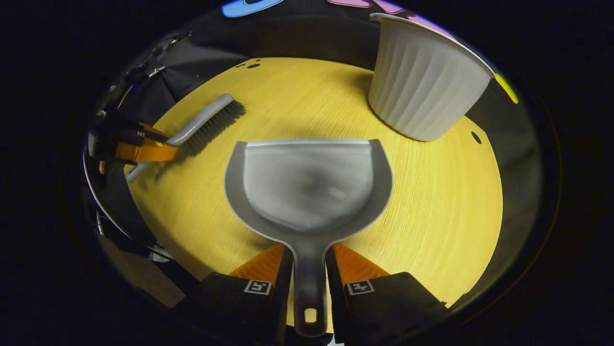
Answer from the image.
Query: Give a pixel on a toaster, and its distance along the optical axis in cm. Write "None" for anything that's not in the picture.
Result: None
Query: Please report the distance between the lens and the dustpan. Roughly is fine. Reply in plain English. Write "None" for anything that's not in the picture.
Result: 17 centimeters, roughly.
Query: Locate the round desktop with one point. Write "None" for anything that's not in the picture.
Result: (431, 230)
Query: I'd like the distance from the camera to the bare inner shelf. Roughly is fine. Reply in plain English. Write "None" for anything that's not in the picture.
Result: None
